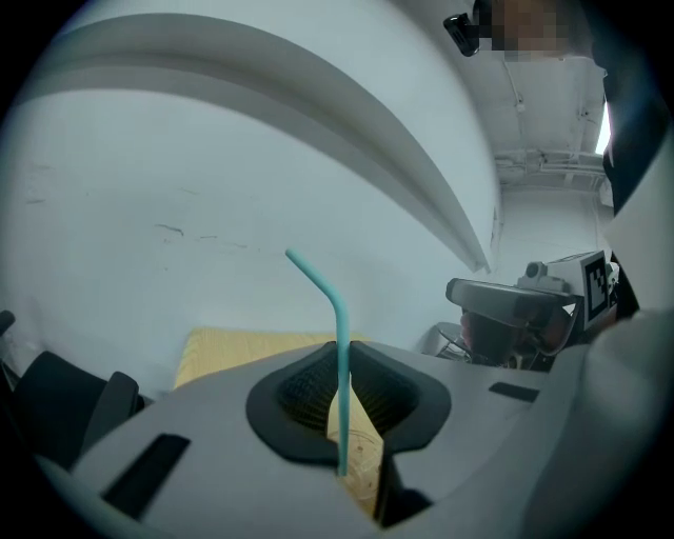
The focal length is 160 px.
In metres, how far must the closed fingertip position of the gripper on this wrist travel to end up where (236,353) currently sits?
0.389

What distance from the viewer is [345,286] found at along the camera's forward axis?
0.606 meters

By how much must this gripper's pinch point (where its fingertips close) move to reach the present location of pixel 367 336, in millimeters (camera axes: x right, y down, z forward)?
(126, 281, 614)

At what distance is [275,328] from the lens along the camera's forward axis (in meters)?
0.483

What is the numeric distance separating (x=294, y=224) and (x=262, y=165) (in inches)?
7.66

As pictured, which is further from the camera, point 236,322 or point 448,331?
point 448,331

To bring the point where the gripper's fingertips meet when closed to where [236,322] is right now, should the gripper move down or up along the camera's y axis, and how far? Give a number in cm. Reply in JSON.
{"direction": "down", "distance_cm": 11.5}

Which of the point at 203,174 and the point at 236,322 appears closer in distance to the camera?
the point at 203,174

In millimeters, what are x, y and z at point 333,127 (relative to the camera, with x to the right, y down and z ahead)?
(-21, -486, 448)

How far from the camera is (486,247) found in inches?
52.65

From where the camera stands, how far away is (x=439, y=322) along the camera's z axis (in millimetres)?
1150

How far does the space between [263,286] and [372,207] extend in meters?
0.490

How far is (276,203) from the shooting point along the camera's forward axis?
1.381 ft

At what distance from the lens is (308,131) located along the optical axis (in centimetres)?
41.1

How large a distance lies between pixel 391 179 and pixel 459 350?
1.824m

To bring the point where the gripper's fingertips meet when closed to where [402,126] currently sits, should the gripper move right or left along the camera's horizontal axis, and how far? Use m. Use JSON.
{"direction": "right", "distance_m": 0.200}

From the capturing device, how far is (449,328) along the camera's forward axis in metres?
1.020

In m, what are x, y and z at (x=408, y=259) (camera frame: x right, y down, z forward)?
(0.360, -0.040, 0.792)

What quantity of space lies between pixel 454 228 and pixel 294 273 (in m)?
1.246

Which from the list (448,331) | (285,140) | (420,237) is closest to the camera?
(285,140)

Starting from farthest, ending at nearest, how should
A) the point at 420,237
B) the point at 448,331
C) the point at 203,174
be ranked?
the point at 448,331 → the point at 420,237 → the point at 203,174

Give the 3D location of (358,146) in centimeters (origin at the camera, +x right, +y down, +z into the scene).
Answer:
(7.3, -45.6, 51.5)

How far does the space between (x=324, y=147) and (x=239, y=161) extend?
27.2 centimetres

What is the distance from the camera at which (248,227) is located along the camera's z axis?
39.5cm

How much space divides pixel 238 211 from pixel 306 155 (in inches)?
10.58

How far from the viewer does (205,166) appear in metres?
0.297
